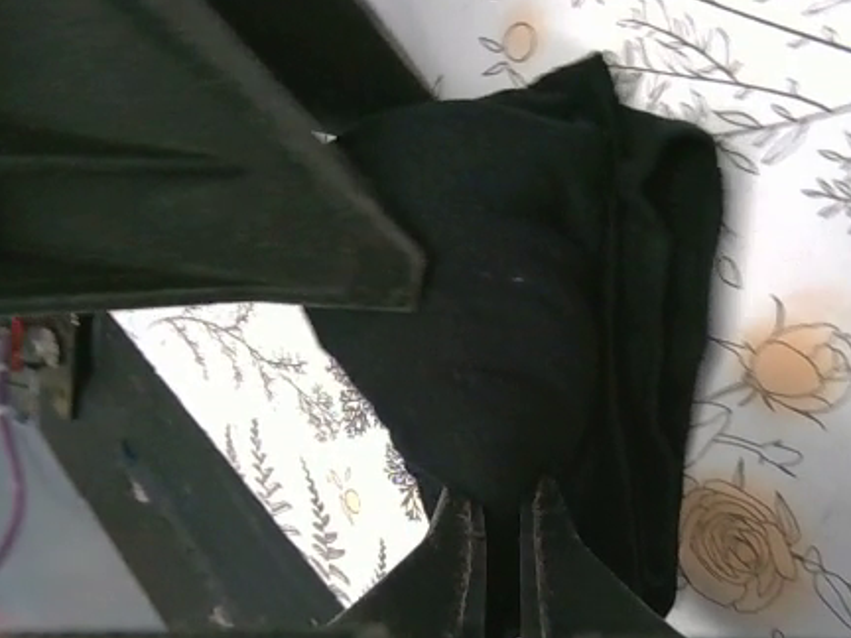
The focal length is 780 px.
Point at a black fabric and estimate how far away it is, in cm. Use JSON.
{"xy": [562, 209], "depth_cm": 13.7}
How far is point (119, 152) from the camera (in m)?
0.108
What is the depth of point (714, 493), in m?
0.154
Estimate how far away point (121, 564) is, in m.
0.386
